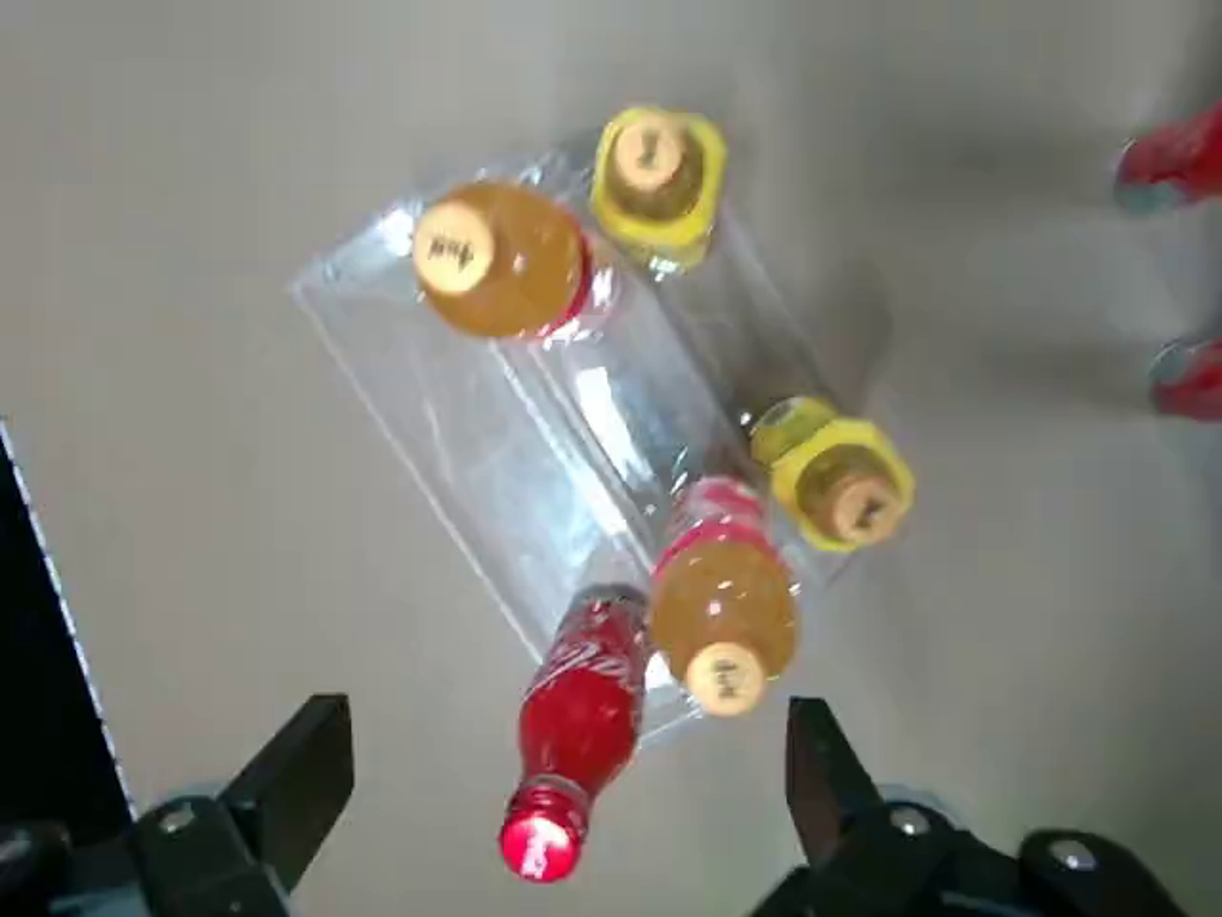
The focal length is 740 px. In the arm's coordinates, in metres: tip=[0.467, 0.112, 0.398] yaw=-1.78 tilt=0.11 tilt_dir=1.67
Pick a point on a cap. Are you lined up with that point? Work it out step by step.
Cap: pixel (722, 679)
Spot straight below the gripper: (671, 450)
Offset right in the picture ~ 0.034 m
Offset up in the picture ~ -0.043 m
Picture right, in the arm's axes = (cos(yaw), sin(yaw)) = (cos(-1.78), sin(-1.78)) = (-0.208, -0.978)
Picture up, in the arm's axes = (-sin(yaw), cos(yaw)) = (0.978, -0.208)
Move = offset right * picture right + offset up * picture up = 0.034 * (-0.208, -0.978) + (-0.043) * (0.978, -0.208) = (-0.049, -0.024) m
New position = tip + move = (0.467, 0.112) + (-0.049, -0.024) = (0.418, 0.088) m
Distance to move = sqrt((-0.049)**2 + (-0.024)**2) = 0.055 m
Lined up (within 0.02 m)? 0.055 >= 0.02, so no
